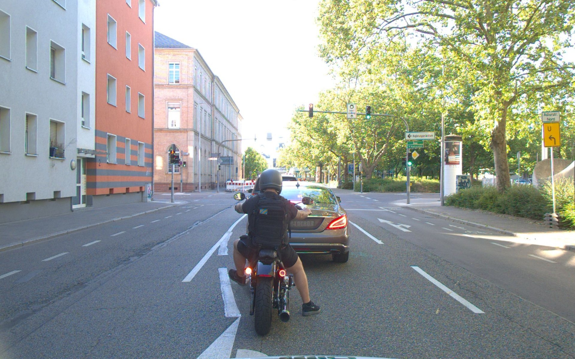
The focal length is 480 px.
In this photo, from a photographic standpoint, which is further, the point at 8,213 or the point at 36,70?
the point at 36,70

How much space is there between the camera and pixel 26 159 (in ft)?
51.8

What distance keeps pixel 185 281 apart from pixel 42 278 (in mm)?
2424

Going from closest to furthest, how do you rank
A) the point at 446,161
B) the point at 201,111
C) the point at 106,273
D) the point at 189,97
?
the point at 106,273 → the point at 446,161 → the point at 189,97 → the point at 201,111

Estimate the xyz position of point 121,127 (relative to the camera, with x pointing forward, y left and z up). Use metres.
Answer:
(25.23, 8.90, 2.45)

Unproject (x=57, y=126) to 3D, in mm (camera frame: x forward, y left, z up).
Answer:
(18632, 9035, 1822)

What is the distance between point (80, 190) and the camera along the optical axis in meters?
21.2

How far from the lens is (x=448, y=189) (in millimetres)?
32224

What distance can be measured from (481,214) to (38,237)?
16.1 m

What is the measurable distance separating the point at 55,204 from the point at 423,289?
15.7m

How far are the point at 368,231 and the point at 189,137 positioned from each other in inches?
1440

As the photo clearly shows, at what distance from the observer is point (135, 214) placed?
20.3 meters

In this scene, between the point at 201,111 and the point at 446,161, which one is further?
the point at 201,111

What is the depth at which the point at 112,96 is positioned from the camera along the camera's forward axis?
24.4 meters

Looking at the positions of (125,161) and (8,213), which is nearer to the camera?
(8,213)

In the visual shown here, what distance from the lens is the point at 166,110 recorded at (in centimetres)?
4816

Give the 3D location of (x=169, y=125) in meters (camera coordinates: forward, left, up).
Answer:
(48.46, 12.32, 4.87)

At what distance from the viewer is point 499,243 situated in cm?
1211

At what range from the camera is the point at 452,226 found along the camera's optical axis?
1658 centimetres

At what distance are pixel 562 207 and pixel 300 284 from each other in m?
13.1

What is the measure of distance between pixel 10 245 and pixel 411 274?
351 inches

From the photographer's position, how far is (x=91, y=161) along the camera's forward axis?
71.7 feet

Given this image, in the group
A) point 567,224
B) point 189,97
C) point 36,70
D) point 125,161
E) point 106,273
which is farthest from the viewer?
point 189,97
